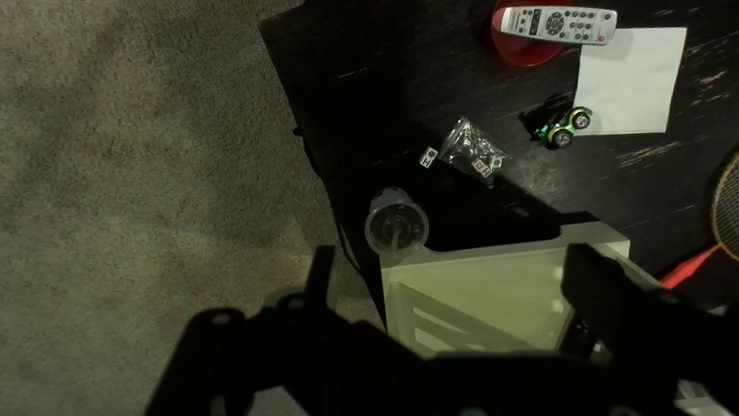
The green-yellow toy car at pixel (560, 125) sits 0.668m from the camera.
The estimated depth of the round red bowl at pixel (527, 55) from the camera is 0.655m.
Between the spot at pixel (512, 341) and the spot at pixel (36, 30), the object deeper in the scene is the spot at pixel (36, 30).
